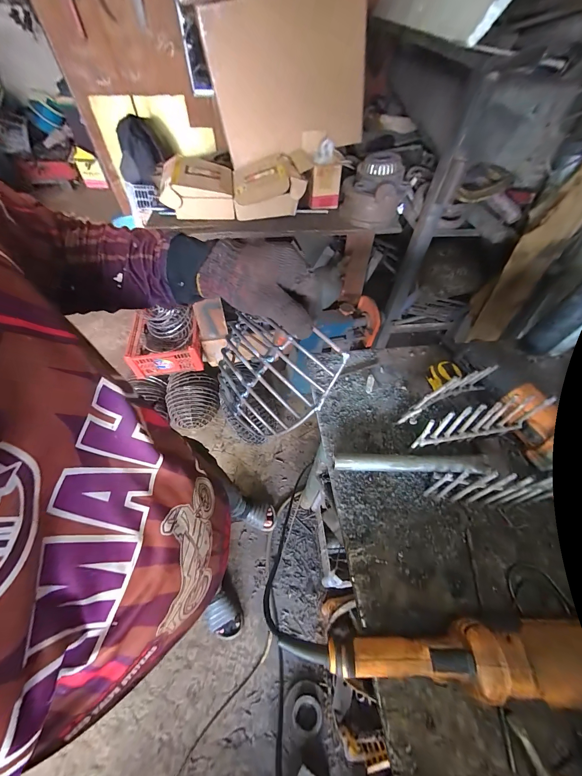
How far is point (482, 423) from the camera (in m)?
0.374
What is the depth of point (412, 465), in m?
0.397
